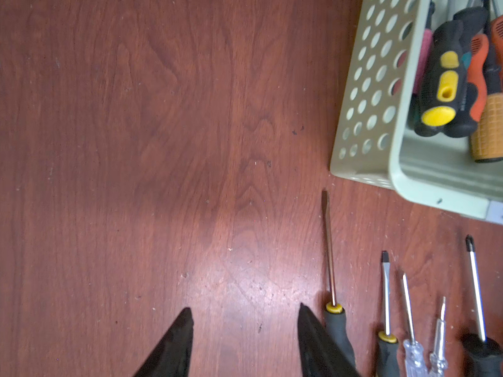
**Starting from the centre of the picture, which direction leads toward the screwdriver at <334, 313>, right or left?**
right

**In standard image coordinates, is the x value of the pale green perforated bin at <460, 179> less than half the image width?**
no

